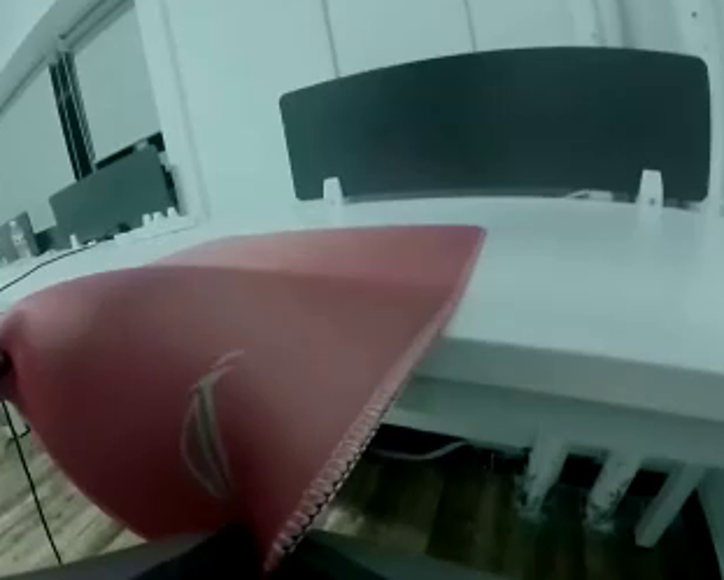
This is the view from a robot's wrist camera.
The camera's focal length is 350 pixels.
Report the point-to-point distance between point [22, 189] and point [415, 36]. Use cm. -> 232.4
Point [524, 455]: less than 70 cm from camera? -> No
Any idea how far point [524, 455] is from point [378, 50] (cm)? -> 119.2
Point [10, 66] vs point [415, 36], which is nearer the lens? -> point [415, 36]
If you stretched a string from point [10, 66] straight to point [89, 119], how long would it be (cm)? -> 59.8
From this vantage point, how far off is point [22, 189] (cm)? -> 153.3
How much distance separates the camera from point [429, 385] (cm)? -> 18.6
